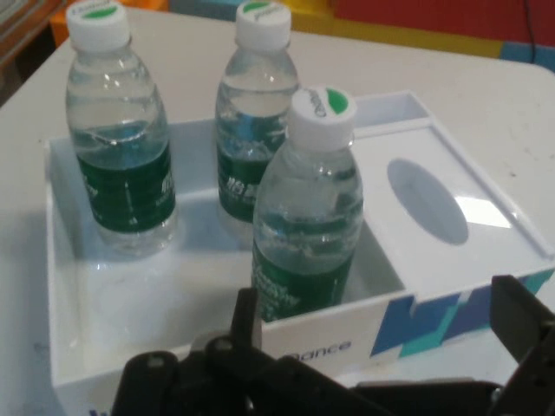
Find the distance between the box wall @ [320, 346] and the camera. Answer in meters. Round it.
Approximately 0.31 m.
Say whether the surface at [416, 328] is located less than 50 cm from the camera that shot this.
yes
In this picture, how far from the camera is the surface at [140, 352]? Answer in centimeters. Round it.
That's 35 cm.
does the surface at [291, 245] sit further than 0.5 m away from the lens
no
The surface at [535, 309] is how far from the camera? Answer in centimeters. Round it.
Maybe 15 cm.
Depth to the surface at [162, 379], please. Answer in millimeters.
The surface at [162, 379] sits about 113 mm away.
